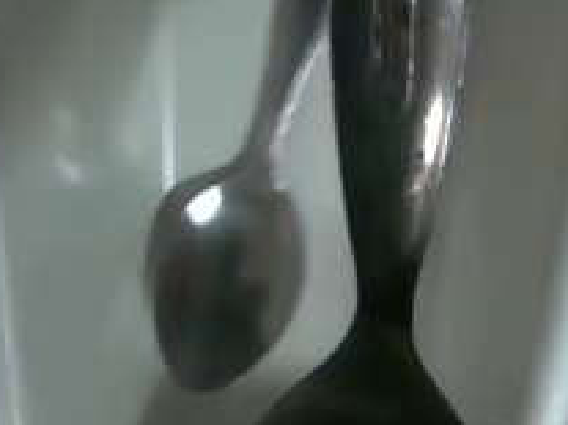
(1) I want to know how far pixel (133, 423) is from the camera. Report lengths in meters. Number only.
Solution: 0.186
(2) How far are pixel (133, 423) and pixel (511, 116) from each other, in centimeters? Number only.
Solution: 9.7
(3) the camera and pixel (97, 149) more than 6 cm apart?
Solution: yes
